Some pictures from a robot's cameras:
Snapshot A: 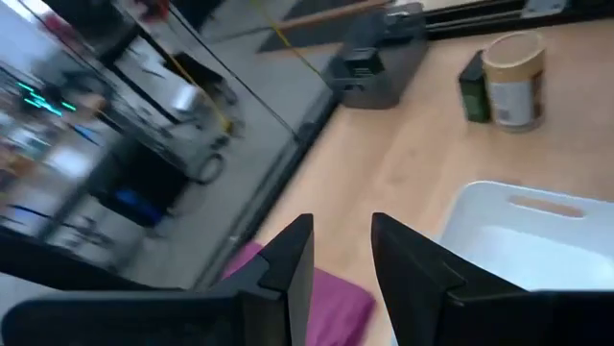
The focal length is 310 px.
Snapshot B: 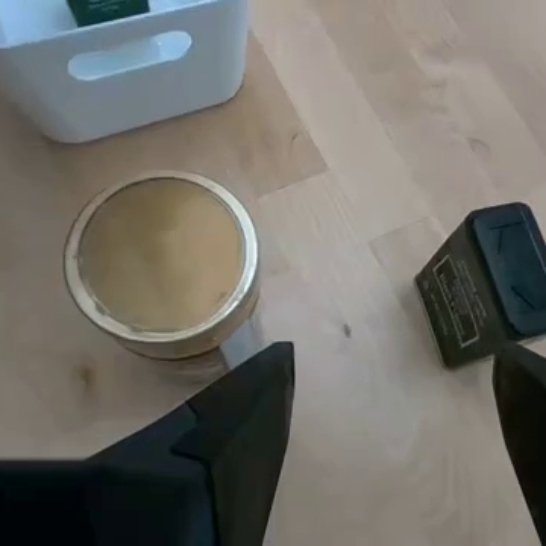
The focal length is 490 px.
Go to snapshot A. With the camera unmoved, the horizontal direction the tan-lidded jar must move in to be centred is left.
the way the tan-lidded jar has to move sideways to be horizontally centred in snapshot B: right.
